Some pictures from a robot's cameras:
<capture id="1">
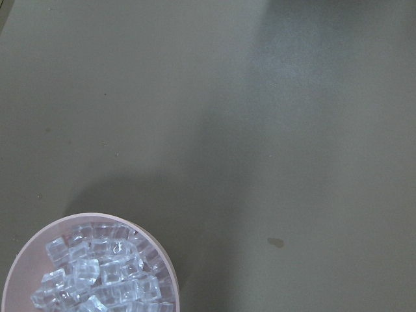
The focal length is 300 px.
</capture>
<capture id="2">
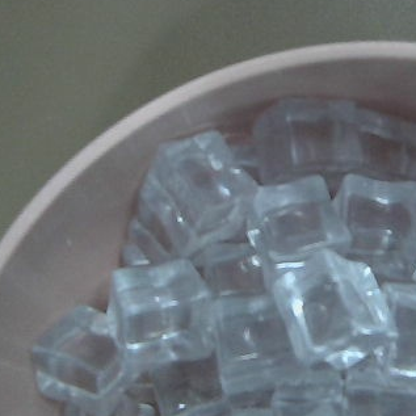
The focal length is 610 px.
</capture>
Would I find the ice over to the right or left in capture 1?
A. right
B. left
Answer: B. left
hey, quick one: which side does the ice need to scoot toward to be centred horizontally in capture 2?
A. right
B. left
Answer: B. left
